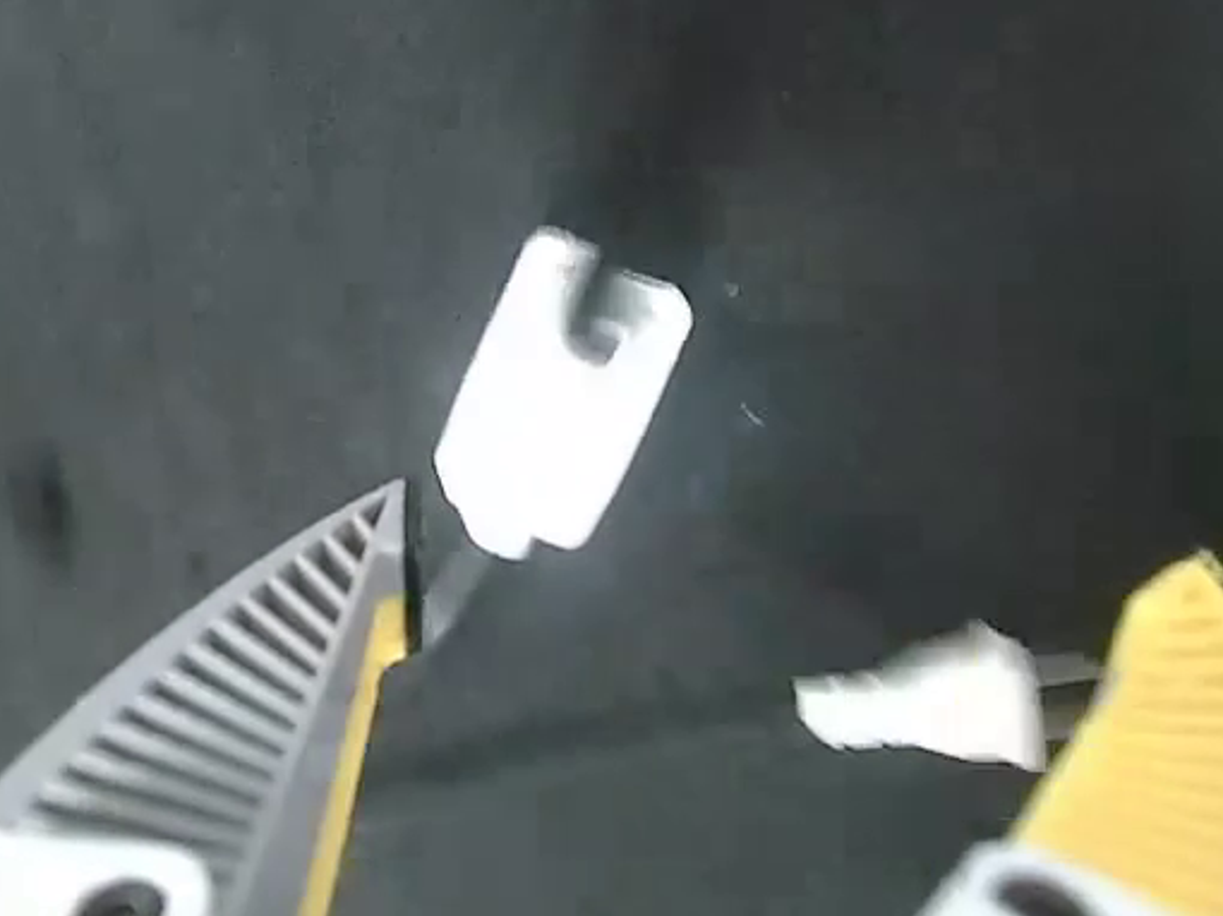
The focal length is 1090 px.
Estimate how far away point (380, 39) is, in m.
0.196
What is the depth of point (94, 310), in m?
0.213
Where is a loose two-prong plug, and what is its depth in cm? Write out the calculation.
Position in the image: (919, 696)
Edges: (819, 676), (1084, 704)
Size in the image = sqrt((1084 - 819)^2 + (704 - 676)^2) = 266 px
True size ≈ 5.3 cm
Distance = focal length * true size / size in the image = 1090 * 5.3 / 266 = 21.7 cm
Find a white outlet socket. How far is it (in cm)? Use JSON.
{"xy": [559, 396], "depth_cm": 19.2}
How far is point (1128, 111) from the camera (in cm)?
19.2
